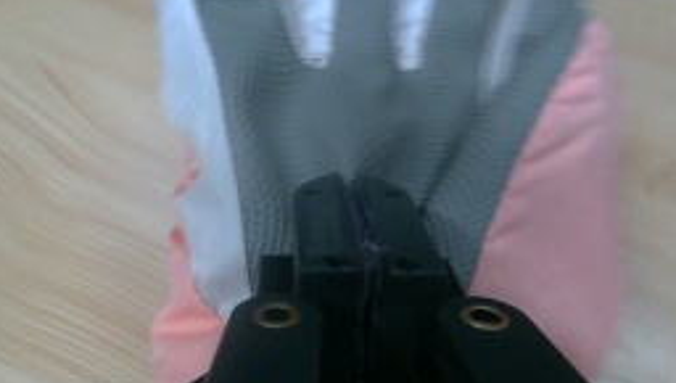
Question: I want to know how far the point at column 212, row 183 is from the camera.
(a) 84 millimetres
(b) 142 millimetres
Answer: (b)

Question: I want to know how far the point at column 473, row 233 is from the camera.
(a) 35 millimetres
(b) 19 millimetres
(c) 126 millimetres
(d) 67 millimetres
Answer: (c)

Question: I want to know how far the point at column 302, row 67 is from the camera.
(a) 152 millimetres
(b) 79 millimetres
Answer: (a)

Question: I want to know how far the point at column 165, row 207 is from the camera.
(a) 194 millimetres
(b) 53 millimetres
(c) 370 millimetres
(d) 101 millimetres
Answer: (a)

